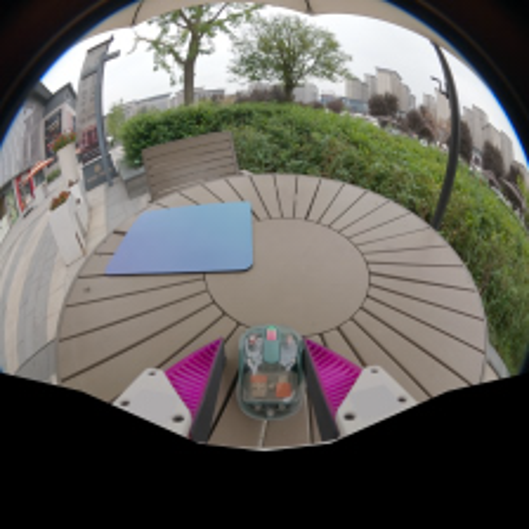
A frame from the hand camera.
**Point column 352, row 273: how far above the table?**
~0 cm.

